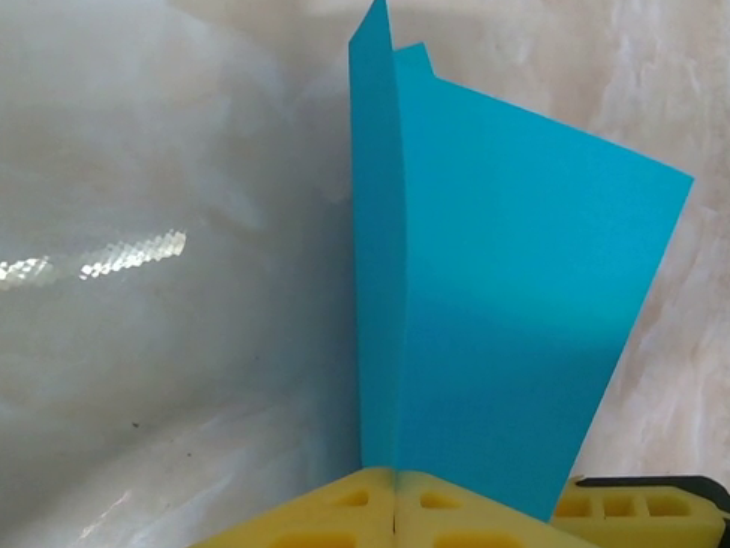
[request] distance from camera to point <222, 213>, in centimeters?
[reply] approximately 11.3 centimetres
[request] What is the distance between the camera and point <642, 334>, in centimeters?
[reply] approximately 23.1 centimetres
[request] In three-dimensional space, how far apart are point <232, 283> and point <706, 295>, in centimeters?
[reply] approximately 24.9 centimetres
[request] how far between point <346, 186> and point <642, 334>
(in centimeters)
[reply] approximately 15.8 centimetres
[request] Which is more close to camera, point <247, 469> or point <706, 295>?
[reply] point <247, 469>
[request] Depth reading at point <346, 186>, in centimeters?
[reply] approximately 13.1 centimetres
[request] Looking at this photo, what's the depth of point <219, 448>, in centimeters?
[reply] approximately 11.5 centimetres
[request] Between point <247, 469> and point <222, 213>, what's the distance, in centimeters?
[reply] approximately 5.1 centimetres
